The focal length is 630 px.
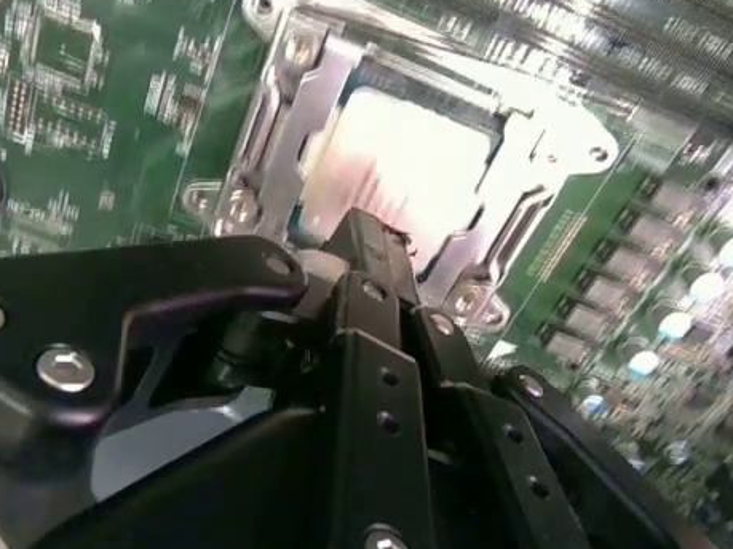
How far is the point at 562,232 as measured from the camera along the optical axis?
183mm

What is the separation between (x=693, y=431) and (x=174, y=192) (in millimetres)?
185

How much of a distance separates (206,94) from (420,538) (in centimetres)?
13.5

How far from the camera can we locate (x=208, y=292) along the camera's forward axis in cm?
9.4

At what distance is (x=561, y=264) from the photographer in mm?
188

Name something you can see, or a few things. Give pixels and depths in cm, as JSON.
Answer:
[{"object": "motherboard", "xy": [56, 64], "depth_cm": 16.3}]

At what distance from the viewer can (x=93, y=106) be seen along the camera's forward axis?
169 mm

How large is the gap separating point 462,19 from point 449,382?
94mm

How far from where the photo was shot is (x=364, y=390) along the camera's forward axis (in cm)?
8.7

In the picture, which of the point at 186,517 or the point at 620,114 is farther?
the point at 620,114

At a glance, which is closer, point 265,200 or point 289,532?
point 289,532

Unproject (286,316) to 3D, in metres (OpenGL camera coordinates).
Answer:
(-0.014, -0.008, -0.113)

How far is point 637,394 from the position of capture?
21.0 centimetres

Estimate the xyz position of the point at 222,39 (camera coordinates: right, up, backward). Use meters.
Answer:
(-0.037, 0.060, -0.160)

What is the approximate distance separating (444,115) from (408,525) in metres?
0.12

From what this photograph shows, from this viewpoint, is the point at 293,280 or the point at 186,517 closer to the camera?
the point at 186,517

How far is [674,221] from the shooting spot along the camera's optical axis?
179 millimetres

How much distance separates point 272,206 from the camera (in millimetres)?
175
